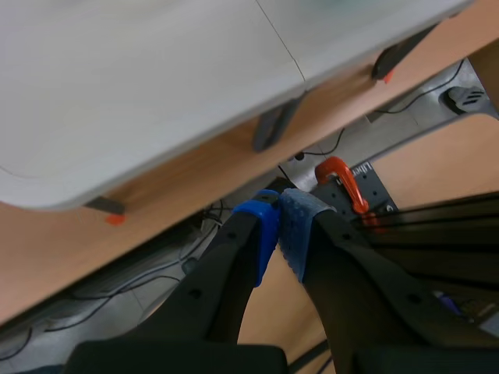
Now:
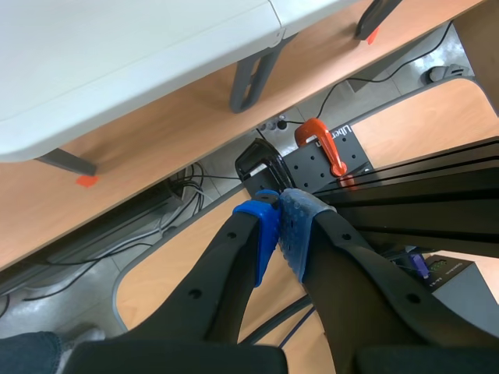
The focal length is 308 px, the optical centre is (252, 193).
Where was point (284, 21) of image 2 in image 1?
[308, 76]
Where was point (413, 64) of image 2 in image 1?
[429, 94]
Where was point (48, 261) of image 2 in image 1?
[73, 295]
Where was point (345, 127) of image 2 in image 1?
[366, 164]
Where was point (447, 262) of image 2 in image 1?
[477, 302]
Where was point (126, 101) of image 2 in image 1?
[161, 154]
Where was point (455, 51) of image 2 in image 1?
[470, 80]
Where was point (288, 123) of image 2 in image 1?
[305, 154]
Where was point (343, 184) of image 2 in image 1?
[365, 222]
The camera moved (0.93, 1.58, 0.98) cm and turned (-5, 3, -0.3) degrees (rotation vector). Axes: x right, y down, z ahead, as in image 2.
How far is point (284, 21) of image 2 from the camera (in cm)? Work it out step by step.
Match in image 1: (308, 76)
Lens distortion: small
With the camera's turn undone = (308, 76) rotated by (5, -3, 0.3) degrees = (294, 46)
Disparity in y = 46 - 21 = 25 px
Pixels from centre = 46 - 193 = -147 px
Depth = (focal length · move down - pixels from centre · move ahead) / disparity = (308 · 1.58 - (-147) · 0.98) / 25 = (486.64 - (-144.06)) / 25 = 630.7 / 25 = 25.2 cm
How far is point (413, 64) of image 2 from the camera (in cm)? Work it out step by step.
Match in image 1: (429, 94)
Lens distortion: small
With the camera's turn undone = (429, 94) rotated by (5, -3, 0.3) degrees = (414, 68)
Disparity in y = 68 - 64 = 4 px, too small to triangulate
Depth by eye ≈ 135.6 cm
